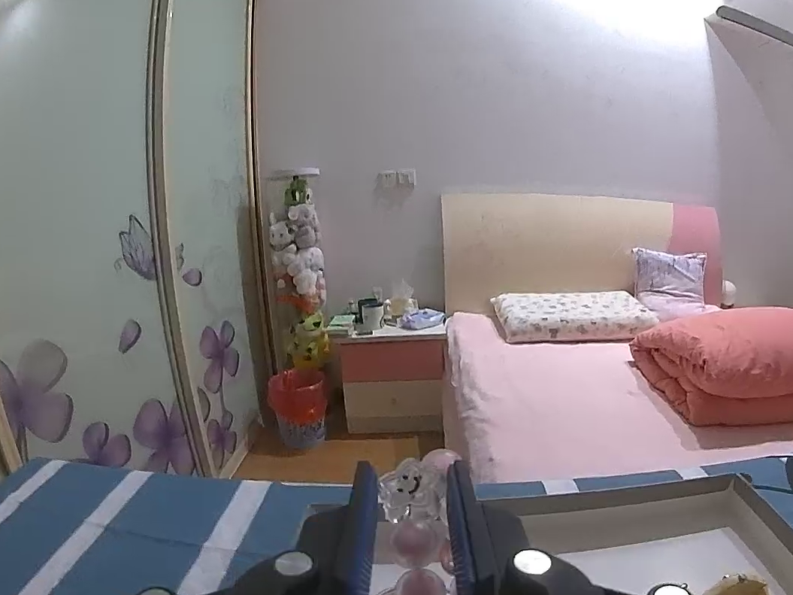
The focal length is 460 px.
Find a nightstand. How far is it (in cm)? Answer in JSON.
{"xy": [391, 369], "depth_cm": 192.7}
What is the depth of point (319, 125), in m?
1.95
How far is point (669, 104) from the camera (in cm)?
183.5
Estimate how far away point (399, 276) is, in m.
2.16
